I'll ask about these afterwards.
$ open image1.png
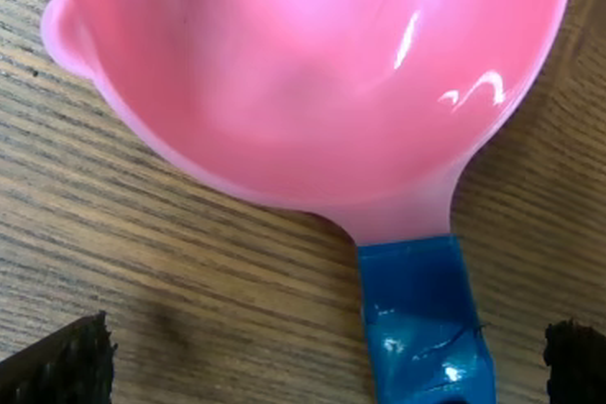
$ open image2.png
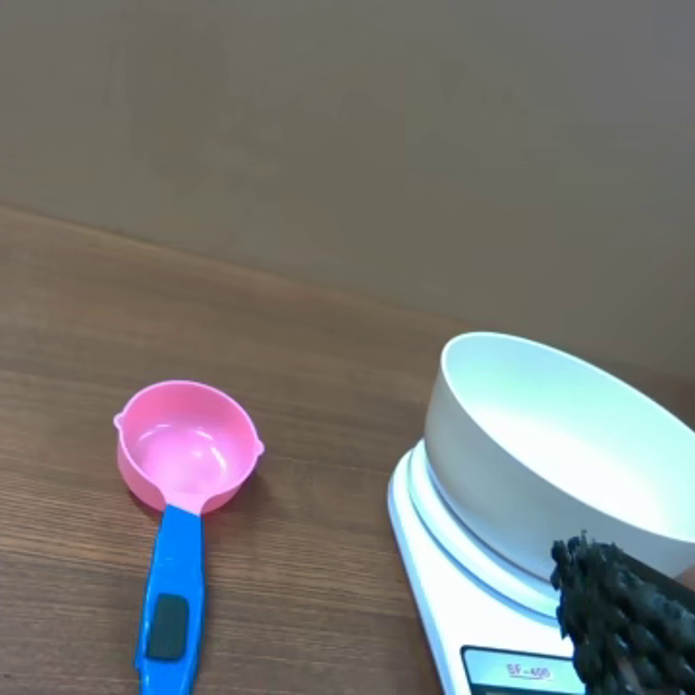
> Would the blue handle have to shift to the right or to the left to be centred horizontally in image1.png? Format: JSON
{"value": "left"}
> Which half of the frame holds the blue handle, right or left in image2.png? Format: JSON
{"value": "left"}
